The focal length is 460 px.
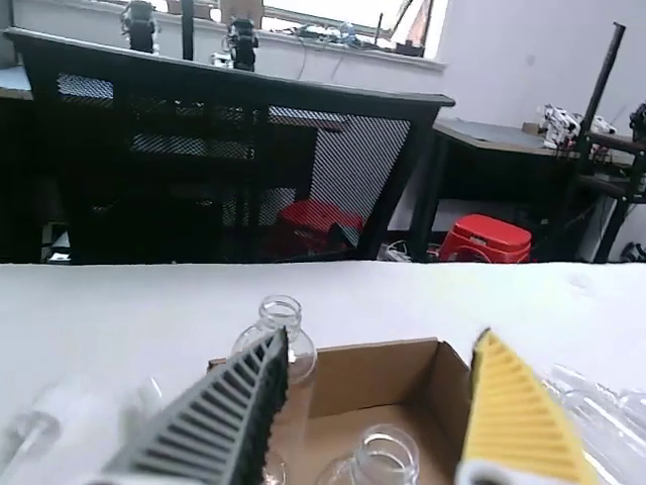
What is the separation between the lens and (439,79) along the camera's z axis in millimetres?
2010

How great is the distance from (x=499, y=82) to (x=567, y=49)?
1.091 feet

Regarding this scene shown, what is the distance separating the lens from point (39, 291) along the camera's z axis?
0.326 meters

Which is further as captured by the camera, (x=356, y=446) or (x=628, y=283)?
(x=628, y=283)

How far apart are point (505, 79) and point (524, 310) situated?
1934 millimetres

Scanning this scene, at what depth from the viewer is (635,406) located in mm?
348

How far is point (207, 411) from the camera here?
0.303ft

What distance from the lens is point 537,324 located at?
409 mm

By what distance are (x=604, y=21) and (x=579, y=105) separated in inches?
14.48

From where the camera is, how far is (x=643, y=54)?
6.846 ft

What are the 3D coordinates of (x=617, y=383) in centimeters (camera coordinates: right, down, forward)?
(24.2, 11.5, 36.6)

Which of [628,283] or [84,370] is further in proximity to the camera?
[628,283]

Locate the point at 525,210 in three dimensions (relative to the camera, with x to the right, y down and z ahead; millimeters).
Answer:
(879, -119, 1916)

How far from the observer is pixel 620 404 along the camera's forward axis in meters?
0.345

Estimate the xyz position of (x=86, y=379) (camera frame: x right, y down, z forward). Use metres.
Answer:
(-0.132, 0.081, 0.267)

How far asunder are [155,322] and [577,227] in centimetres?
187.0

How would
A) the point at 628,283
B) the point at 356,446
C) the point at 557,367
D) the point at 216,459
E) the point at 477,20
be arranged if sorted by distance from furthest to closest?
the point at 477,20
the point at 628,283
the point at 557,367
the point at 356,446
the point at 216,459

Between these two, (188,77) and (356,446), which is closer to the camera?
(356,446)

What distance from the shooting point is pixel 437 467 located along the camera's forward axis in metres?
0.253

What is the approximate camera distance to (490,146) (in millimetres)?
1564

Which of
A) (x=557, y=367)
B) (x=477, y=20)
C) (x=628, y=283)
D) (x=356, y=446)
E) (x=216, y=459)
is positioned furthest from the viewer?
(x=477, y=20)

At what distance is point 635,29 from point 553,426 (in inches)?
101.30

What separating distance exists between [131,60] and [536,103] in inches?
83.62
